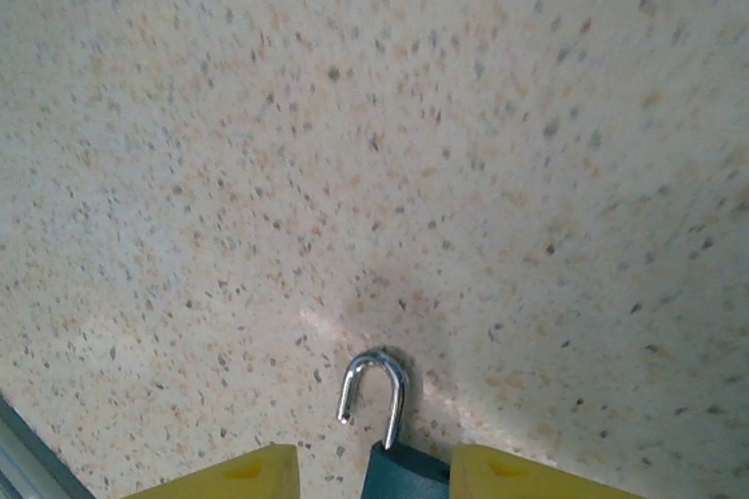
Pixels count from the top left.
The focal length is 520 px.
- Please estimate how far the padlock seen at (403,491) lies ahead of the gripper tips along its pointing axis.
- That'd be 25 millimetres.
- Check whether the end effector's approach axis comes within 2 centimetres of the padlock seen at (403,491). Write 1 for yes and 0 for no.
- 0
